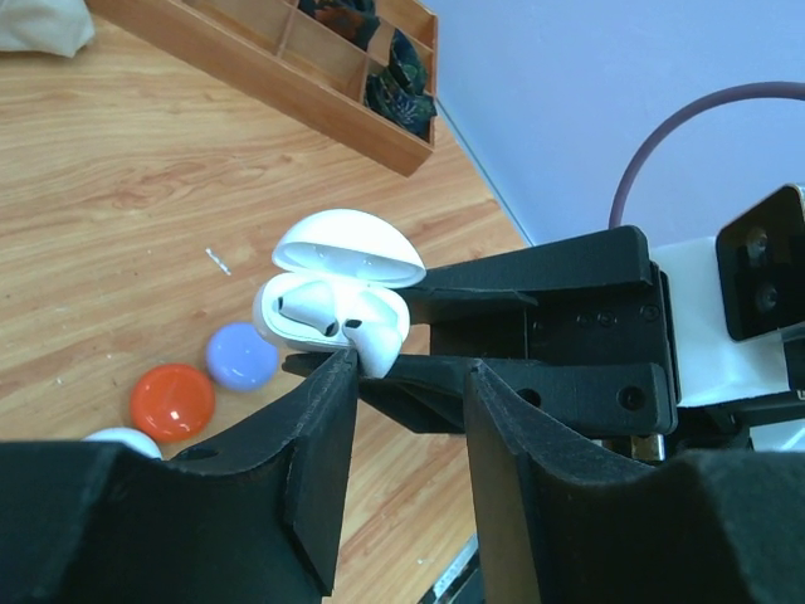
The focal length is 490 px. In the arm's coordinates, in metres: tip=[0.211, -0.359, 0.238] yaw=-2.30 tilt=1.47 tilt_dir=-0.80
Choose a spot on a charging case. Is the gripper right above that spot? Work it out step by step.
Charging case: pixel (345, 248)
Going straight down, the gripper lands at: (388, 380)
Offset right in the picture ≈ -0.031 m
Offset up in the picture ≈ 0.022 m
Picture right, in the arm's axes = (cos(yaw), sin(yaw)) = (cos(-2.30), sin(-2.30)) = (-0.666, -0.746)
Picture up, in the arm's axes = (-sin(yaw), cos(yaw)) = (0.746, -0.666)
Move = offset right · picture right + offset up · picture up = -0.031 · (-0.666, -0.746) + 0.022 · (0.746, -0.666) = (0.037, 0.008) m
New position = tip + move = (0.211, -0.359) + (0.037, 0.008) = (0.248, -0.351) m
Length of the move = √(0.037² + 0.008²) = 0.038 m
Lined up (within 0.02 m)? 0.038 ≥ 0.02, so no
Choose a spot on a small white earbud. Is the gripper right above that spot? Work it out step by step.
Small white earbud: pixel (308, 305)
Going straight down, the gripper lands at: (388, 380)
Offset right in the picture ≈ -0.034 m
Offset up in the picture ≈ 0.008 m
Picture right, in the arm's axes = (cos(yaw), sin(yaw)) = (cos(-2.30), sin(-2.30)) = (-0.666, -0.746)
Picture up, in the arm's axes = (-sin(yaw), cos(yaw)) = (0.746, -0.666)
Move = offset right · picture right + offset up · picture up = -0.034 · (-0.666, -0.746) + 0.008 · (0.746, -0.666) = (0.029, 0.020) m
New position = tip + move = (0.211, -0.359) + (0.029, 0.020) = (0.240, -0.339) m
Length of the move = √(0.029² + 0.020²) = 0.035 m
Lined up (within 0.02 m)? 0.035 ≥ 0.02, so no
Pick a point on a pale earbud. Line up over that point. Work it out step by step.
Pale earbud: pixel (375, 340)
Going straight down, the gripper lands at: (388, 380)
Offset right in the picture ≈ -0.010 m
Offset up in the picture ≈ 0.007 m
Picture right, in the arm's axes = (cos(yaw), sin(yaw)) = (cos(-2.30), sin(-2.30)) = (-0.666, -0.746)
Picture up, in the arm's axes = (-sin(yaw), cos(yaw)) = (0.746, -0.666)
Move = offset right · picture right + offset up · picture up = -0.010 · (-0.666, -0.746) + 0.007 · (0.746, -0.666) = (0.012, 0.003) m
New position = tip + move = (0.211, -0.359) + (0.012, 0.003) = (0.223, -0.356) m
Length of the move = √(0.012² + 0.003²) = 0.012 m
Lined up already (within 0.02 m)? 0.012 < 0.02, so yes
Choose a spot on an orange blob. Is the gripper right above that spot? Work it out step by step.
Orange blob: pixel (171, 405)
Going straight down, the gripper lands at: (388, 380)
Offset right in the picture ≈ -0.039 m
Offset up in the picture ≈ 0.042 m (as if seen from straight overhead; perspective puts the point's pixel below the landing spot)
Picture right, in the arm's axes = (cos(yaw), sin(yaw)) = (cos(-2.30), sin(-2.30)) = (-0.666, -0.746)
Picture up, in the arm's axes = (-sin(yaw), cos(yaw)) = (0.746, -0.666)
Move = offset right · picture right + offset up · picture up = -0.039 · (-0.666, -0.746) + 0.042 · (0.746, -0.666) = (0.057, 0.001) m
New position = tip + move = (0.211, -0.359) + (0.057, 0.001) = (0.268, -0.358) m
Length of the move = √(0.057² + 0.001²) = 0.057 m
Lined up (within 0.02 m)? 0.057 ≥ 0.02, so no
